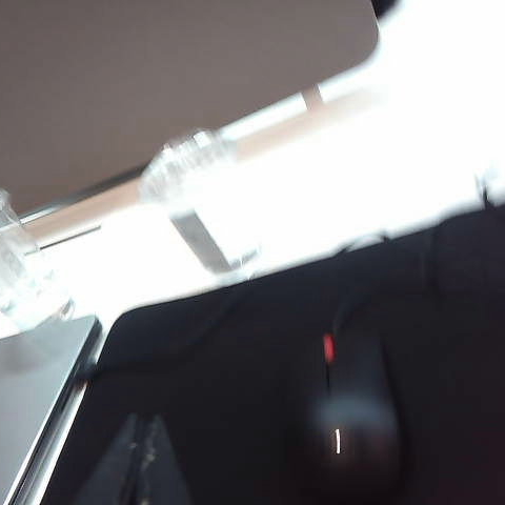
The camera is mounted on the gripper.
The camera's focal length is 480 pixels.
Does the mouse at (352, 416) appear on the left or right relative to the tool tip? Right
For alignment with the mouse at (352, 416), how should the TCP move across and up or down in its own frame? 8.7cm to the right; 11.5cm down
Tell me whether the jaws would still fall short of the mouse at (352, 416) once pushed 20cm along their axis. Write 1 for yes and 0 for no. 0
